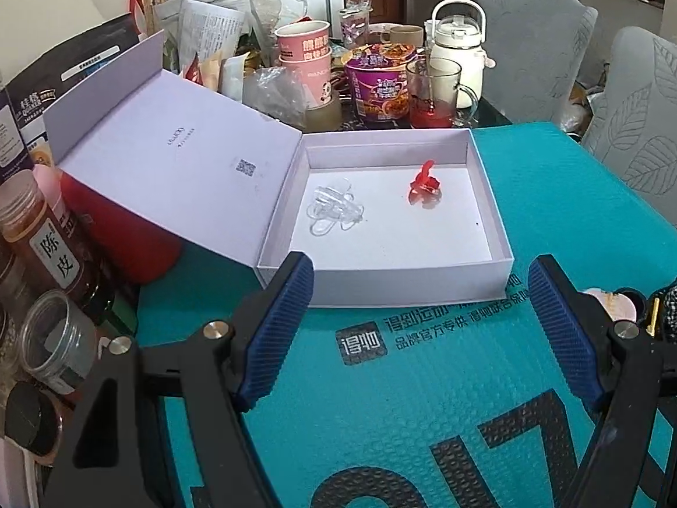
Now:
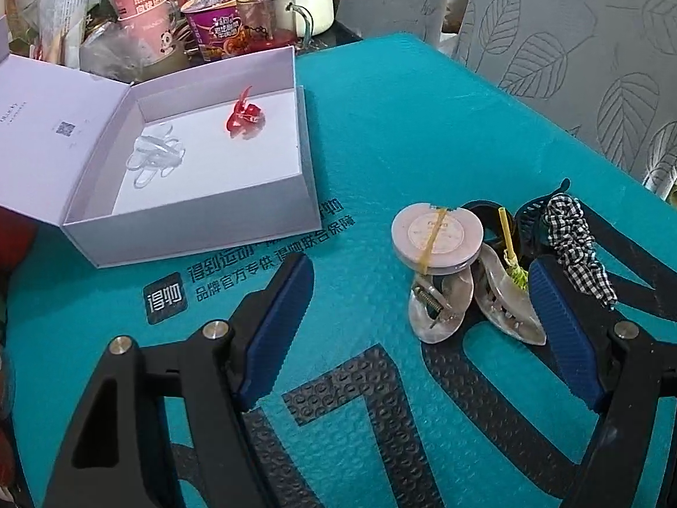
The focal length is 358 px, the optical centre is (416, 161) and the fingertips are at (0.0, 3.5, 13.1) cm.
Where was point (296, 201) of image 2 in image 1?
[500, 278]
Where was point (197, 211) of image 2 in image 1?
[416, 277]
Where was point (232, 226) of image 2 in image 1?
[438, 292]
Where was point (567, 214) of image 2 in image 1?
out of view
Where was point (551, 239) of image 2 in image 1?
[669, 319]
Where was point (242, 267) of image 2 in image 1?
[439, 323]
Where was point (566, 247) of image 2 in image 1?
out of view
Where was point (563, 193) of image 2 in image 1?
out of view
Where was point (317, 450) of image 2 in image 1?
[503, 466]
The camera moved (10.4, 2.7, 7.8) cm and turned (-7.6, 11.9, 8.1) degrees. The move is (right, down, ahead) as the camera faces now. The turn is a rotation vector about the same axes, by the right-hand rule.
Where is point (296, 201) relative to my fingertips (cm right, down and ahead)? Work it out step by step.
In image 1: (500, 278)
Lens distortion: too large to triangulate
Depth ≈ 24.0 cm
Right of the camera ≈ -8.5 cm
Down from the camera ≈ 2.8 cm
From the fingertips = (right, down, depth) - fingertips = (-8.5, 2.8, 24.0) - (0.0, 3.5, 13.1) = (-8.5, -0.7, 10.9) cm
Between the fingers? no
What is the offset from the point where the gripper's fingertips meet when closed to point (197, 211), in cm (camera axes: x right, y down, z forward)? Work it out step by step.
In image 1: (416, 277)
Lens distortion: too large to triangulate
Depth ≈ 21.5 cm
Right of the camera ≈ -15.4 cm
Down from the camera ≈ 3.5 cm
From the fingertips = (right, down, depth) - fingertips = (-15.4, 3.5, 21.5) - (0.0, 3.5, 13.1) = (-15.4, 0.0, 8.4) cm
Between the fingers? no
